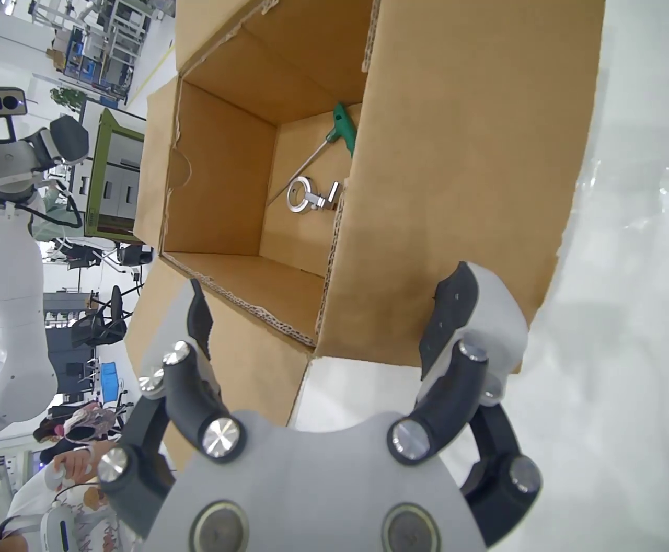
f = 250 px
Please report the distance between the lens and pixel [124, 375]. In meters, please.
3.239 meters.
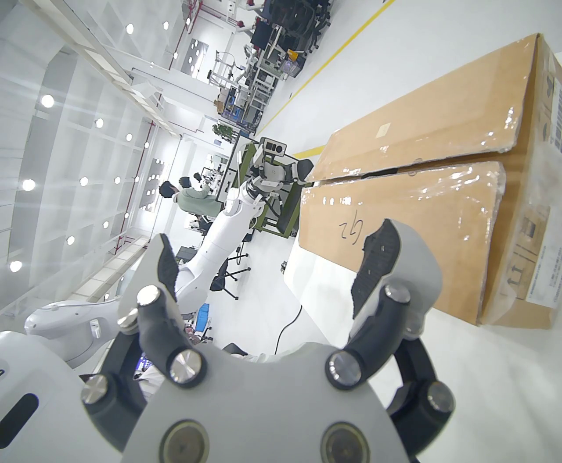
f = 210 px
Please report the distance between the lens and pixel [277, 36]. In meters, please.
3.379 meters.
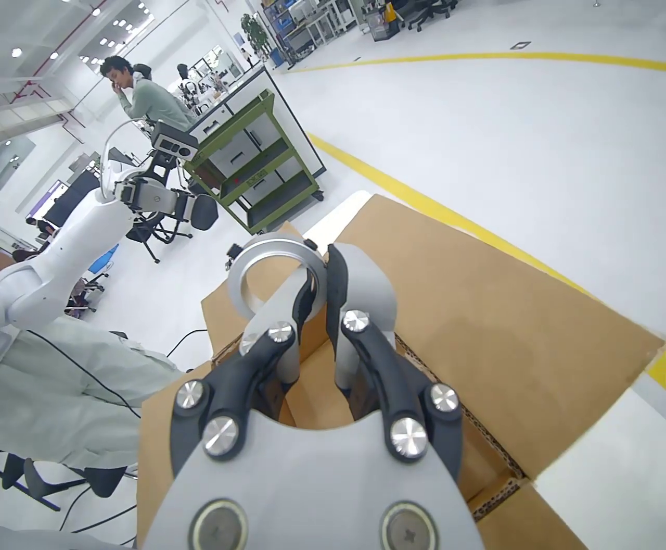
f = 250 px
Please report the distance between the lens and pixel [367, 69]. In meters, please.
2.836 meters.
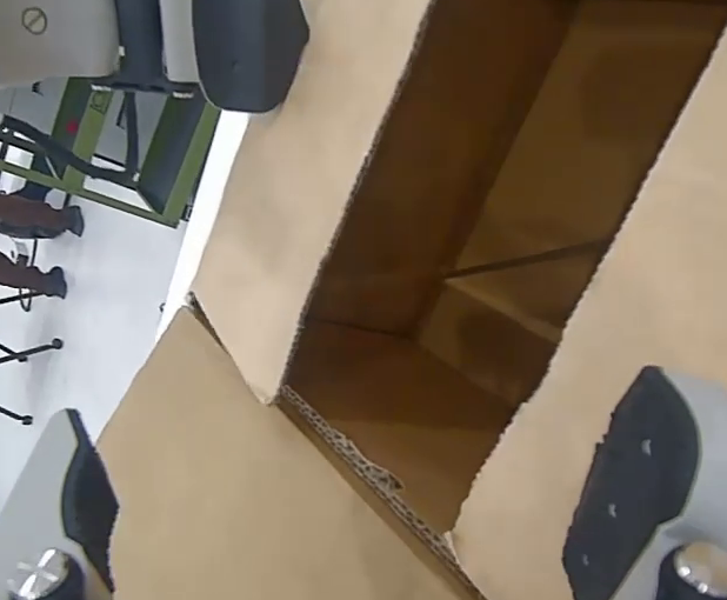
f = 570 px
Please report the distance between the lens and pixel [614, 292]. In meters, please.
0.121 meters.
